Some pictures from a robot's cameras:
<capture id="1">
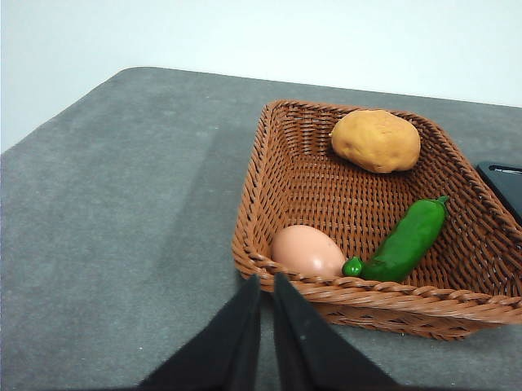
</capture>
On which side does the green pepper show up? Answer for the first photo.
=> Right
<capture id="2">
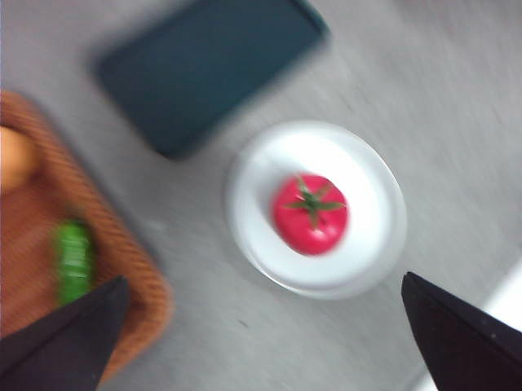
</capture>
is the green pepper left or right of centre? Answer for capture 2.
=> Left
